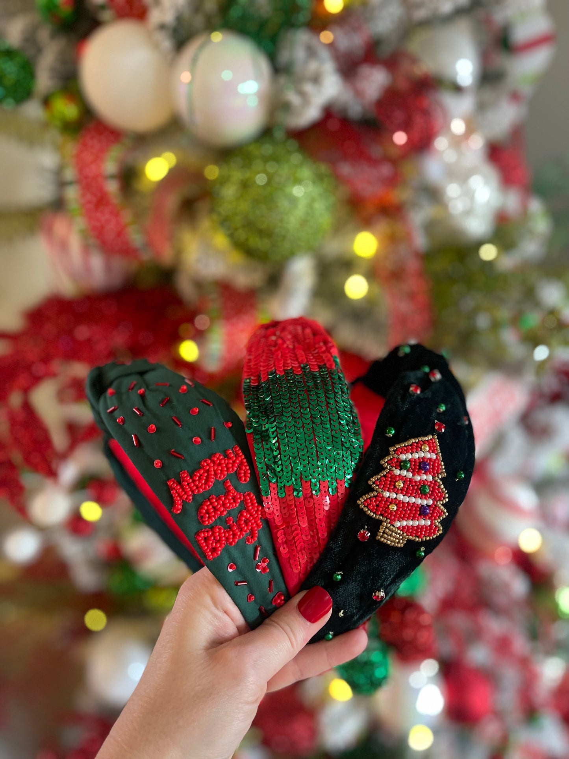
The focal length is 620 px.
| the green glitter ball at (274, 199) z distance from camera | 21.6 inches |
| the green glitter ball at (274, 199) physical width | 4.6 inches |
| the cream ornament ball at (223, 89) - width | 4.0 inches |
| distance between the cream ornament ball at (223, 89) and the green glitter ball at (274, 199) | 4.0 inches |
